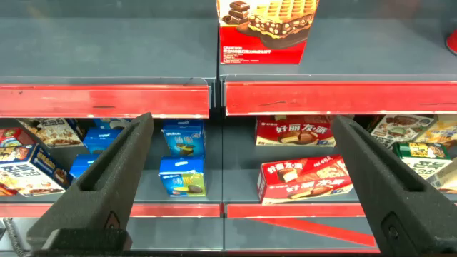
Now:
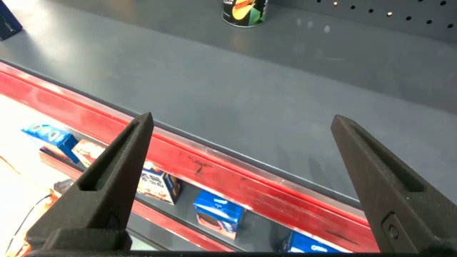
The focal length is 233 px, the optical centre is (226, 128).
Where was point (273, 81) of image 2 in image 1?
[58, 29]
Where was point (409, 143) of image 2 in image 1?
[158, 39]
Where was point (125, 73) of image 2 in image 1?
out of view
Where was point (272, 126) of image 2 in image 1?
[50, 56]
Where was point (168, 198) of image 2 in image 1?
[56, 186]
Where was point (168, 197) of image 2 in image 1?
[55, 184]
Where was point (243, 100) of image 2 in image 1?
[27, 46]
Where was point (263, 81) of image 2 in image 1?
[48, 30]
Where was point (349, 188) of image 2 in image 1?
[104, 75]
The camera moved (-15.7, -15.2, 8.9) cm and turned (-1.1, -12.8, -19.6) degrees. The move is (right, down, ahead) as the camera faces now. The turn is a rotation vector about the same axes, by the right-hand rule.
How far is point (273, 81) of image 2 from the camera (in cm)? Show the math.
In image 1: (58, 29)
Lens distortion: small
With the camera's turn undone = (58, 29) rotated by (1.1, 12.8, 19.6) degrees = (163, -3)
Shift in x = 163 - 273 = -110 px
Pixels from centre = 163 - 226 = -63 px
Depth = (focal length * move right - pixels from centre * move ahead) / shift = (233 * (-15.7) - (-63) * 8.9) / (-110) = (-3658.1 - (-560.7)) / (-110) = -3097.4 / (-110) = 28.2 cm
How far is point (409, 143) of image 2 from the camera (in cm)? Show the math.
In image 1: (158, 39)
Lens distortion: small
With the camera's turn undone = (158, 39) rotated by (1.1, 12.8, 19.6) degrees = (244, 27)
Shift in x = 244 - 409 = -165 px
Pixels from centre = 244 - 226 = 18 px
Depth = (focal length * move right - pixels from centre * move ahead) / shift = (233 * (-15.7) - 18 * 8.9) / (-165) = (-3658.1 - 160.2) / (-165) = -3818.3 / (-165) = 23.1 cm
